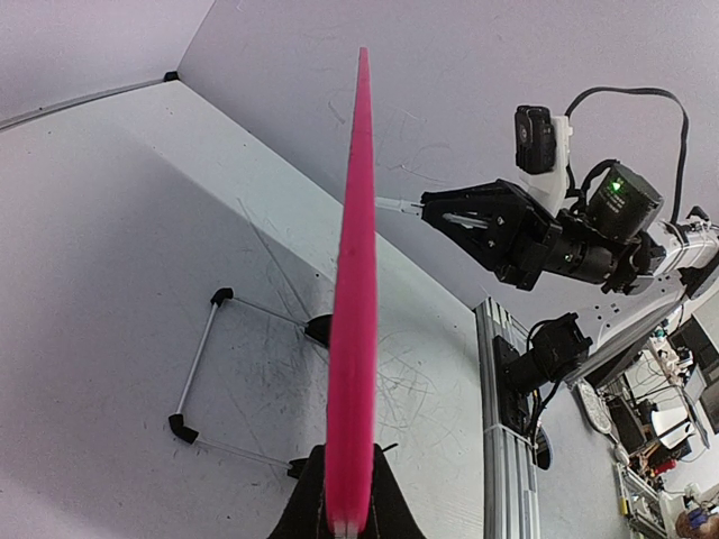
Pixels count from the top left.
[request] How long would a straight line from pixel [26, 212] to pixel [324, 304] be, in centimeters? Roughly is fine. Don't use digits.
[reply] thirty-four centimetres
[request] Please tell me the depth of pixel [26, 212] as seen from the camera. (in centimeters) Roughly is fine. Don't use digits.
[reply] twenty-six centimetres
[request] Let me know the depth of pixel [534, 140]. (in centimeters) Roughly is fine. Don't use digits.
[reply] twenty-seven centimetres
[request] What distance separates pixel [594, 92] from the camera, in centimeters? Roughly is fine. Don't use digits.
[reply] fifty centimetres
